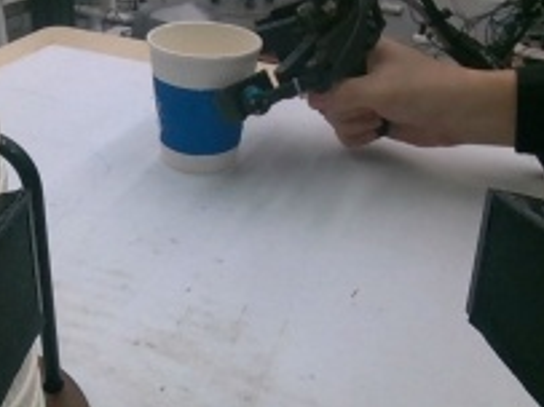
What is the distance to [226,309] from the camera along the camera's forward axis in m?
0.311

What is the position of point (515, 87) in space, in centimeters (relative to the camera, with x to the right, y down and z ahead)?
(16.1, -7.8, 41.1)

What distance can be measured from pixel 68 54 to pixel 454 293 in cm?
46.9

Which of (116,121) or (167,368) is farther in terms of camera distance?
(116,121)

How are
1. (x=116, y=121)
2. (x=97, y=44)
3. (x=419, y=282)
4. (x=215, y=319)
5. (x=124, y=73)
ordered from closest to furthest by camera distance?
(x=215, y=319) < (x=419, y=282) < (x=116, y=121) < (x=124, y=73) < (x=97, y=44)

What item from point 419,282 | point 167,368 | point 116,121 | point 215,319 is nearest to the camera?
point 167,368

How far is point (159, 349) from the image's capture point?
281mm

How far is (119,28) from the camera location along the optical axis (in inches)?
96.10

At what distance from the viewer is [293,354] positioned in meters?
0.290

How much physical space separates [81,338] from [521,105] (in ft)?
1.047

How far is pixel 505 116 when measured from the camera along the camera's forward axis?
41.6 cm

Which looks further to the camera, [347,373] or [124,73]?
[124,73]

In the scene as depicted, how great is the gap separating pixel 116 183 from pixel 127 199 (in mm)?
23

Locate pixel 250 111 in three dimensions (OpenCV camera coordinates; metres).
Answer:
(-0.016, -0.062, 0.394)

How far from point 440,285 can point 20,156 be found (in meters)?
0.255

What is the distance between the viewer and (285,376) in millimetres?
278

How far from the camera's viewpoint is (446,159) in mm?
491

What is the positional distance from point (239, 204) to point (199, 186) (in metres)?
0.037

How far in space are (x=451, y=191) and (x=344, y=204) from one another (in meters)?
0.089

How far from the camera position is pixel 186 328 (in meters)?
0.296

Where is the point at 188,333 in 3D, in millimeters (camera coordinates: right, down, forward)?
(-43, 66, 292)

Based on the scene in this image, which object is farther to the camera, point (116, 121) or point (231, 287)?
point (116, 121)

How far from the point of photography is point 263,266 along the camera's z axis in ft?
1.133
